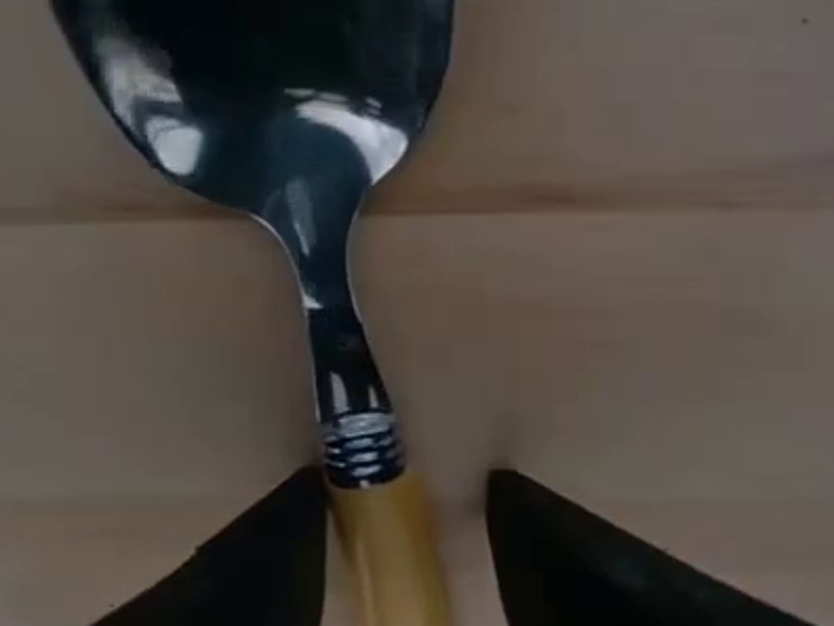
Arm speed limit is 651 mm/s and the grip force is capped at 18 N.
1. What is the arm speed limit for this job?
651 mm/s
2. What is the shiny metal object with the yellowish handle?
a spoon
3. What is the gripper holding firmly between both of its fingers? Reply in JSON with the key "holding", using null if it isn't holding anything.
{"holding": null}
4. Across and up/down, how far is the spoon at column 308, row 251 from where the TCP is pointing?
16 millimetres left and 42 millimetres up should do it.
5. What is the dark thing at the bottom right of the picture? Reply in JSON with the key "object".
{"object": "gripper finger"}
